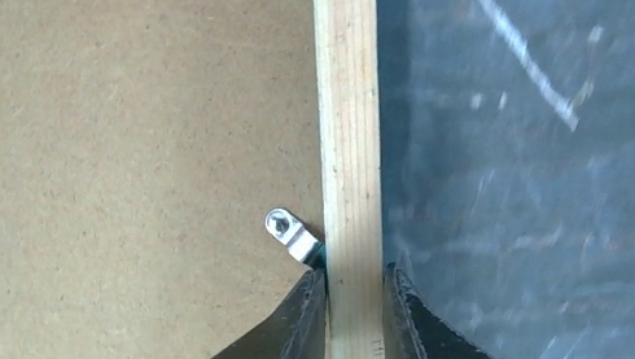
I'd like the distance from the camera to the spot at 192,303. [millimetres] Return JSON.
Answer: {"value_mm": 149}
Who's closer to the camera, the strip near 345,75 or the spot at 35,263? Return JSON.
Answer: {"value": "strip near 345,75"}
What depth does the camera see the spot at 393,86 at (millimetres)? Return JSON.
Answer: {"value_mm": 152}
ok so the spot at 355,298 and the spot at 471,288, which one is further away from the camera in this shot
Return JSON.
Answer: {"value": "spot at 471,288"}
What is the distance between the camera and the spot at 174,211 (millimetres)? Return JSON.
Answer: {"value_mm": 146}
Need depth of the spot at 7,84 from the camera. [millimetres] Return JSON.
Answer: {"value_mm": 147}
